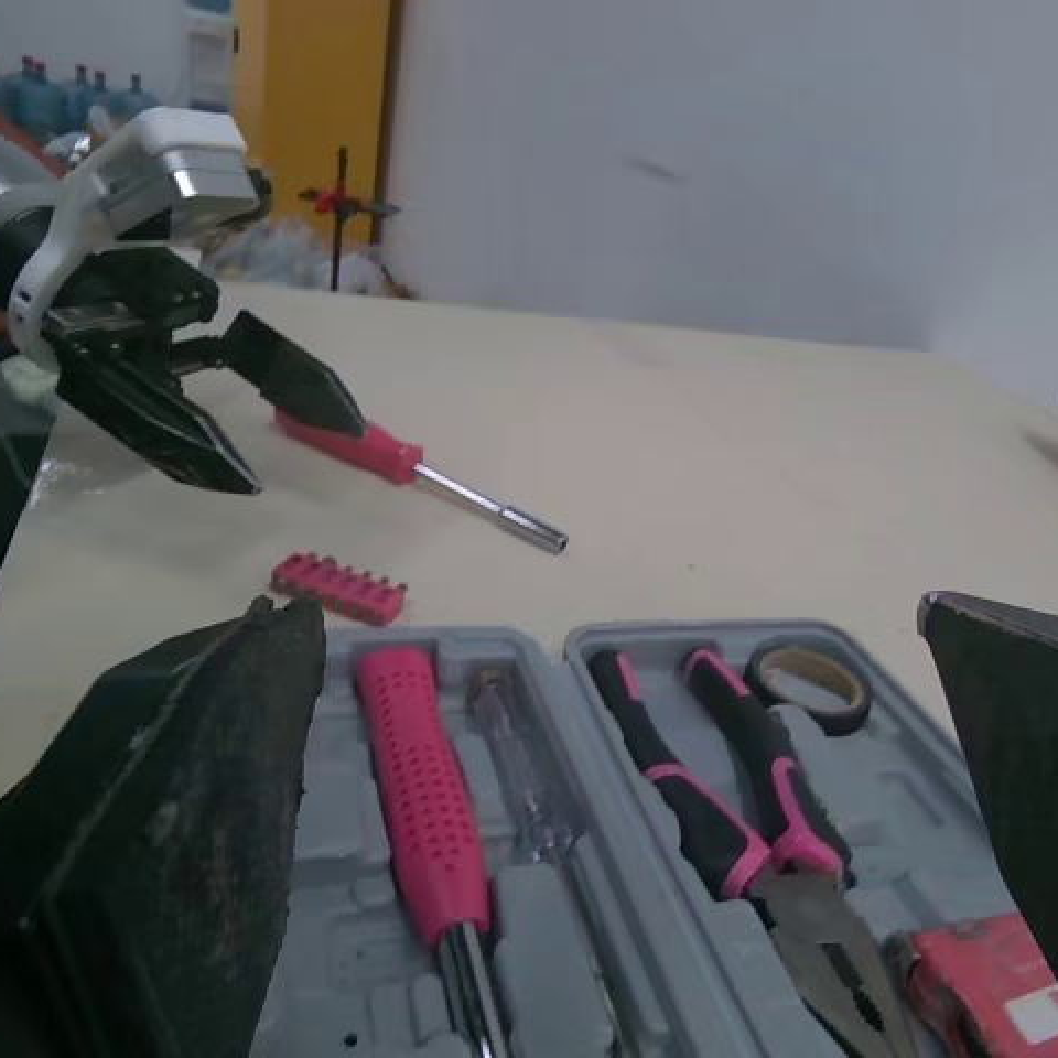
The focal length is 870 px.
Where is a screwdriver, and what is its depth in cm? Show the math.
Position in the image: (439, 858)
Edges: (392, 863), (481, 845)
Span in pixels = √((481 − 392)² + (863 − 845)²) = 91 px
Physical span ≈ 2.1 cm
Depth = focal length × physical span ÷ span in pixels = 870 × 2.1 ÷ 91 = 20.1 cm
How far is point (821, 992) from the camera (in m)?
0.193
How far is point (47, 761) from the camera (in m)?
0.061
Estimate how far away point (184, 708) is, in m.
0.066
